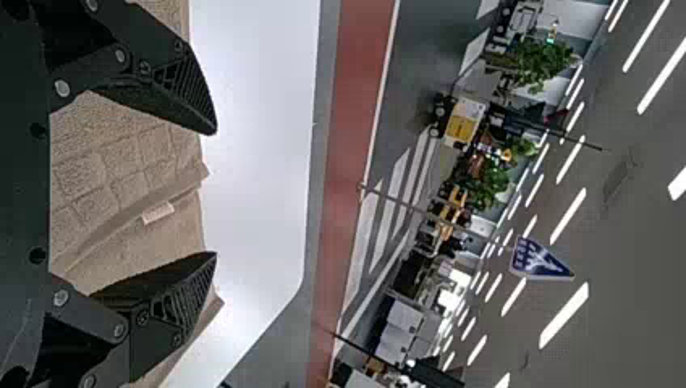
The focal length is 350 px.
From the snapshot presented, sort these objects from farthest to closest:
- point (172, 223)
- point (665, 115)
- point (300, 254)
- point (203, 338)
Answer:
point (665, 115), point (300, 254), point (203, 338), point (172, 223)

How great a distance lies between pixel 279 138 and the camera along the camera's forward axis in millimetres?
472

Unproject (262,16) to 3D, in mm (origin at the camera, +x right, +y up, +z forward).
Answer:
(-82, 180, 356)

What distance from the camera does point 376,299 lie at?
24.481 ft

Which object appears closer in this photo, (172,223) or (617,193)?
(172,223)

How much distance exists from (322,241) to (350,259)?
1136 millimetres

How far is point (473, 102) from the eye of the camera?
531.7 centimetres

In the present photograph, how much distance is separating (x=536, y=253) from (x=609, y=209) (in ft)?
8.427

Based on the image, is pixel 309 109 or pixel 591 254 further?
pixel 591 254

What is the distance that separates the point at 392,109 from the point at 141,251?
138.38 inches

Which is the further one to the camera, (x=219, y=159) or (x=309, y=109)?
(x=309, y=109)

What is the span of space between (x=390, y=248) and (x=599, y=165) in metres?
3.815

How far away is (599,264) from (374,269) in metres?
3.162

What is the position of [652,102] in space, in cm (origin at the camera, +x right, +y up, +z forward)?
(422.0, 122.8, 472.9)

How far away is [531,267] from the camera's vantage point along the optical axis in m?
2.868

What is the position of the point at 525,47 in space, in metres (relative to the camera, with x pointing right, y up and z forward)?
(4.170, 3.330, 7.973)

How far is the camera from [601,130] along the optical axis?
21.644ft

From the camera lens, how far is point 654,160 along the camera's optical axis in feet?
13.114

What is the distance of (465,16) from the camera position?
4941 millimetres

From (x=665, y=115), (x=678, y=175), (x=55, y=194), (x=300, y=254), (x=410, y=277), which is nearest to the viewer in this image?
(x=55, y=194)

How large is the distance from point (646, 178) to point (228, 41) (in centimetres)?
512.4

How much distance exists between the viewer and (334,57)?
220.1 cm

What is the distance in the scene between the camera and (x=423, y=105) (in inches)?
186.50
